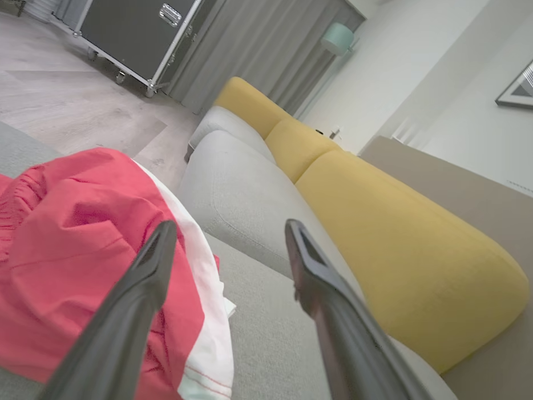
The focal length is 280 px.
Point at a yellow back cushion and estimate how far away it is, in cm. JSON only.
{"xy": [442, 280], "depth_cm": 69.9}
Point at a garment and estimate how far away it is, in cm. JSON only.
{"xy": [49, 229], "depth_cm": 14.8}
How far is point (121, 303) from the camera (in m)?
0.067
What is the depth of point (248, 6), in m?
3.026
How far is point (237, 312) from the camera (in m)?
0.311
